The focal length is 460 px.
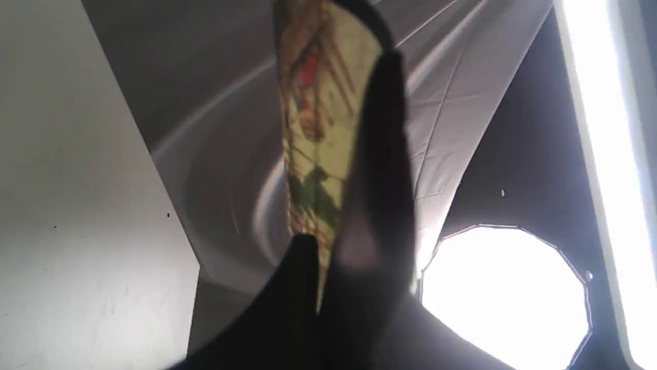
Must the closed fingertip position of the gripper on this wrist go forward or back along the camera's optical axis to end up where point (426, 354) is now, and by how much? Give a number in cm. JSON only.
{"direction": "back", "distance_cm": 5.7}

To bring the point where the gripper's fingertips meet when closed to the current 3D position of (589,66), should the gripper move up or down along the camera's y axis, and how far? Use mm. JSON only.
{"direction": "up", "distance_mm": 65}

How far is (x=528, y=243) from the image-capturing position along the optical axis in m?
2.802

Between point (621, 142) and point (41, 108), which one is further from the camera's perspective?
point (41, 108)

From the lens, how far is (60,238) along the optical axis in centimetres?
38.5

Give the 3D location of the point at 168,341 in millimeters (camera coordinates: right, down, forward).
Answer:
(-211, 250, 633)

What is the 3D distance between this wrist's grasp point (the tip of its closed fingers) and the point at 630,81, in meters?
0.134

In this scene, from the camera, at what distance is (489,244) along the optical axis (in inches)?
112.00

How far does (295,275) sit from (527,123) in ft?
10.748

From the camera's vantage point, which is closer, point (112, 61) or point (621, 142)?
point (621, 142)

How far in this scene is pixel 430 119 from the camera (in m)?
1.787

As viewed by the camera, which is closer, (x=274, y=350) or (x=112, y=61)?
(x=274, y=350)

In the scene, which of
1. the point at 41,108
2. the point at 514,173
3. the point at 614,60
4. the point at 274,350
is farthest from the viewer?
the point at 514,173

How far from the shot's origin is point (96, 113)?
1.516 ft

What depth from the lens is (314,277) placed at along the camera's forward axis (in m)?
0.094

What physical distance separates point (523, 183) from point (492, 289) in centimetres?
103.1

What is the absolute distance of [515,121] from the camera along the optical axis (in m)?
3.033

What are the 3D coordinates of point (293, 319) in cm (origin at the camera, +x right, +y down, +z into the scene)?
(-0.5, 2.7, 7.6)

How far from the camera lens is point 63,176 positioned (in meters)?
0.395

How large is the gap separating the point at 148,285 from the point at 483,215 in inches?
130.50

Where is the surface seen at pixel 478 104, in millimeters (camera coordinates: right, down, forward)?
(594, -207, 1777)

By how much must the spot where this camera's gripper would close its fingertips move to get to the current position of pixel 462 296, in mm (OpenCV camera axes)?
(831, 795, 2651)

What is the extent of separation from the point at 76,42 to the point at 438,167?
1744mm

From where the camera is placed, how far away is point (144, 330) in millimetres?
553

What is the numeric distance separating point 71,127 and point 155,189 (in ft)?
0.707

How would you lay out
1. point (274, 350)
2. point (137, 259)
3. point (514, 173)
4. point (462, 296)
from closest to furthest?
point (274, 350) → point (137, 259) → point (462, 296) → point (514, 173)

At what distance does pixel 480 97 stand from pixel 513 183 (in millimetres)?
1909
